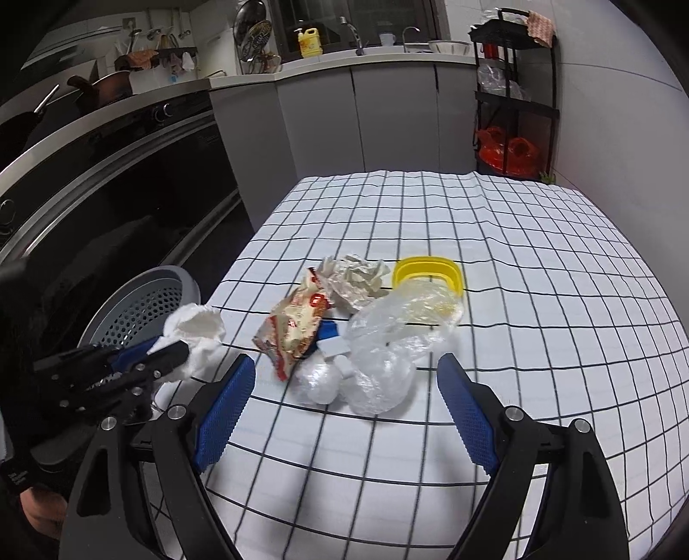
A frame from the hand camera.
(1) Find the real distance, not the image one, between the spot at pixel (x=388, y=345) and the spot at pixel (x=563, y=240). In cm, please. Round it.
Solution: ~34 cm
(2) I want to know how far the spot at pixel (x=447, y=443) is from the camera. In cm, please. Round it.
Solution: ~16 cm
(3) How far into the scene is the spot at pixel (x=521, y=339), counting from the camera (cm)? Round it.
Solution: ~21 cm
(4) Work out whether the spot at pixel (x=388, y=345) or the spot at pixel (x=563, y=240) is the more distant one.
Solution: The spot at pixel (x=563, y=240)
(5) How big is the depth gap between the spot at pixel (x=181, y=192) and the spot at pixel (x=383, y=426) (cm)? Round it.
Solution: ~38 cm
